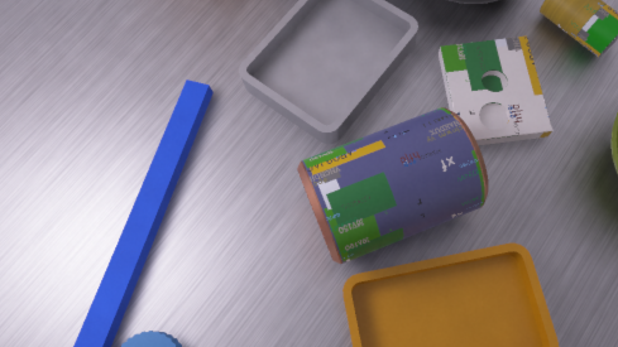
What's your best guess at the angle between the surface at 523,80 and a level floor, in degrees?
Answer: 0
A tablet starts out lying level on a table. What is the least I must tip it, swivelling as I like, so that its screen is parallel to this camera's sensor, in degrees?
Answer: 21
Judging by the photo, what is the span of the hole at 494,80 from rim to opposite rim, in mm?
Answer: 20
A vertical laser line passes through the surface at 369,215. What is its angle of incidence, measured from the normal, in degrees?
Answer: 35
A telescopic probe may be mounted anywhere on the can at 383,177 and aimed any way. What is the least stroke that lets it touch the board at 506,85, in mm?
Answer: 11
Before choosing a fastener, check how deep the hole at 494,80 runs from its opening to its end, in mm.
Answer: 8
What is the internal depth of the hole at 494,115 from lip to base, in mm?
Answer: 5
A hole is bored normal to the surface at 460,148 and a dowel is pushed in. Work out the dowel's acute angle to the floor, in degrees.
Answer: 83
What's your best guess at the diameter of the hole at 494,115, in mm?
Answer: 23
